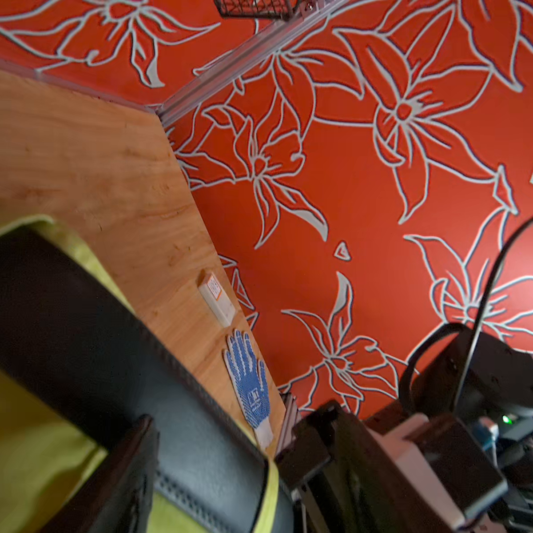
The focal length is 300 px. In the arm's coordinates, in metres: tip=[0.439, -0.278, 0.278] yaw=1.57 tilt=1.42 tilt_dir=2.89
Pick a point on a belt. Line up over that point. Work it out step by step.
Belt: pixel (71, 322)
Going straight down, the gripper lands at: (178, 443)
Gap right in the image ≈ -0.049 m
Gap up in the image ≈ 0.021 m
Image right, in the arm's axes = (cos(yaw), sin(yaw)) = (cos(1.57), sin(1.57)) = (0.001, 1.000)
Image up, in the arm's axes = (-sin(yaw), cos(yaw)) = (-1.000, 0.001)
Move = gap right × image right + gap up × image up = -0.049 × (0.001, 1.000) + 0.021 × (-1.000, 0.001) = (-0.021, -0.049) m
Target = tip + move = (0.439, -0.278) + (-0.021, -0.049) = (0.418, -0.327) m
Length of the move = √((-0.021)² + (-0.049)²) = 0.053 m
Already lined up (within 0.02 m)? 0.053 ≥ 0.02, so no
